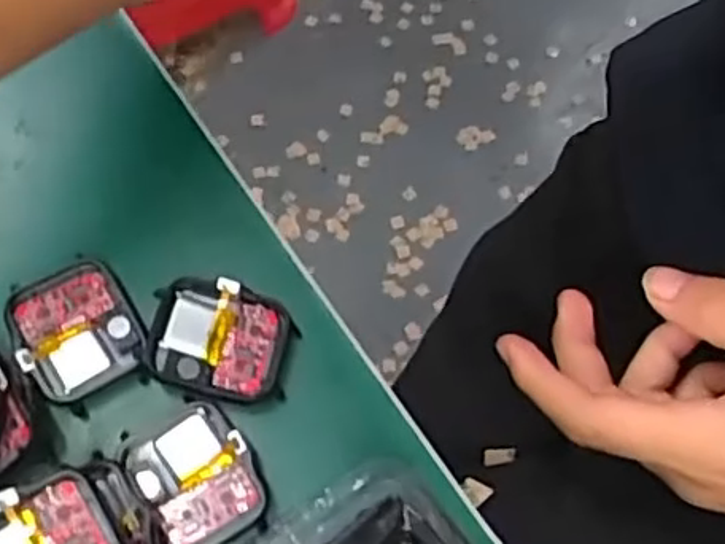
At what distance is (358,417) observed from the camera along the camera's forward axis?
0.957 feet

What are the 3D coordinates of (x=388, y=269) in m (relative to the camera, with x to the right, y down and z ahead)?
(0.031, -0.003, 1.063)

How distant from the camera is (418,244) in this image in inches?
42.28

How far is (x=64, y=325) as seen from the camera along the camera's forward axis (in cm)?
28.9

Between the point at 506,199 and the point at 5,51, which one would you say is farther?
the point at 506,199

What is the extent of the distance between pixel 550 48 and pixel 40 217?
0.984m

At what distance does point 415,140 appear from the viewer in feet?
3.708

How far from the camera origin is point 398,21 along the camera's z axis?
3.931ft

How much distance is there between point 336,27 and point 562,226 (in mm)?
786

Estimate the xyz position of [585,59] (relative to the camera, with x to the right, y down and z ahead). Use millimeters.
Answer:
(286, -272, 1160)

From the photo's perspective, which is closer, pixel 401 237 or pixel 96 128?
pixel 96 128

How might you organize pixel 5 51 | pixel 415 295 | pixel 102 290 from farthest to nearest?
pixel 415 295 → pixel 102 290 → pixel 5 51

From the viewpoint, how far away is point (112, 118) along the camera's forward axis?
0.329 m

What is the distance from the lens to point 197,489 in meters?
0.275

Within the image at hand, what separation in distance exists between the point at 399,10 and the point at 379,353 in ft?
1.581

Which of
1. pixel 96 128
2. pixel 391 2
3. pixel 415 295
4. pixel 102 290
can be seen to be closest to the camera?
pixel 102 290

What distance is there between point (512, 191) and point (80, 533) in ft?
2.974

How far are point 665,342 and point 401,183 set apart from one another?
761 mm

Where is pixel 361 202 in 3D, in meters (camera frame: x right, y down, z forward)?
(-0.001, -0.084, 1.089)

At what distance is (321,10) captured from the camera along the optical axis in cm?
119.9

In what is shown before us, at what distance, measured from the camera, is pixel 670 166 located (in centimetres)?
45.2

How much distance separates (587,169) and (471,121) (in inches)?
26.31

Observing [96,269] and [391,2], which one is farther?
[391,2]
